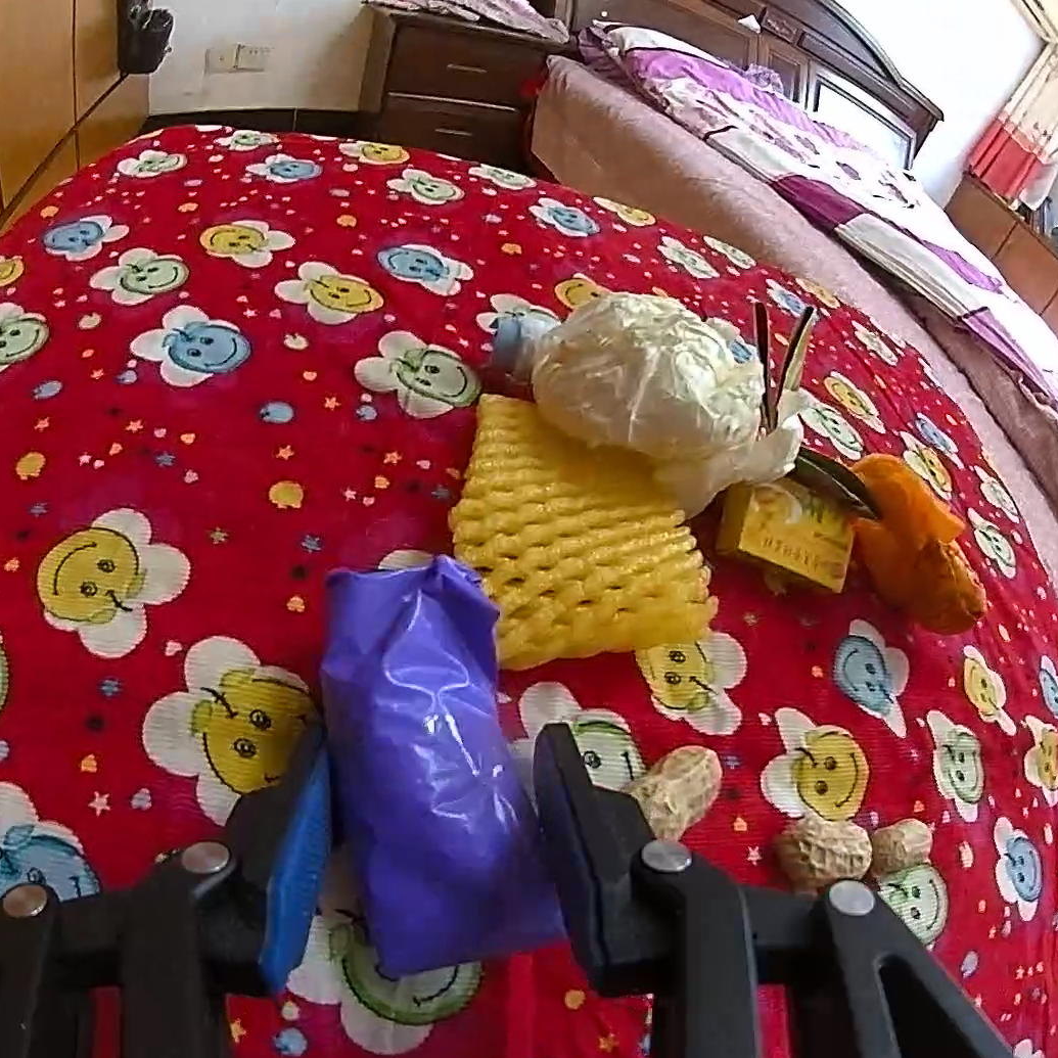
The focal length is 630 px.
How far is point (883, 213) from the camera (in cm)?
104.6
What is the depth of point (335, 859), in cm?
11.0
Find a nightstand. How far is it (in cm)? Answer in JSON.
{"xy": [442, 79], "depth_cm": 121.7}
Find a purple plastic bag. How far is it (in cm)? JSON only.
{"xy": [435, 803], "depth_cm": 9.7}
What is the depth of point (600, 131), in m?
1.083
